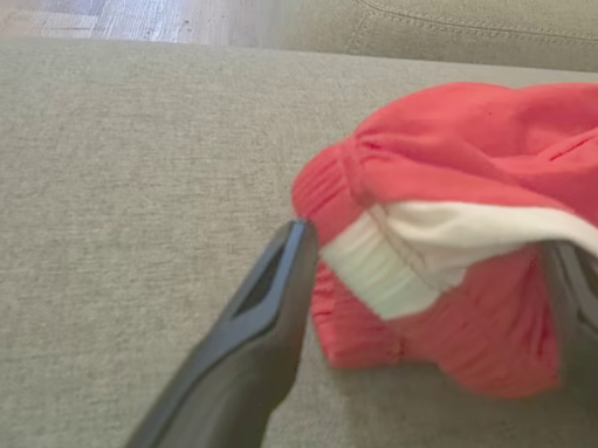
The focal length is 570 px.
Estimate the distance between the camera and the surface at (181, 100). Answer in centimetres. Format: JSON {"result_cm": 24.1}
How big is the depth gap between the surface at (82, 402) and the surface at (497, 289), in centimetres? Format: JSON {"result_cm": 3.3}
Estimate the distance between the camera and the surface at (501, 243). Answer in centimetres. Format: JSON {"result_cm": 9.4}
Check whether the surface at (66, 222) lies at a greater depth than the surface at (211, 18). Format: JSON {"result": false}
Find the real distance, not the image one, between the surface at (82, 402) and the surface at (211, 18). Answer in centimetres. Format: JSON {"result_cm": 107.1}
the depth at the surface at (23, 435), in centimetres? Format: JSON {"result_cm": 13.2}
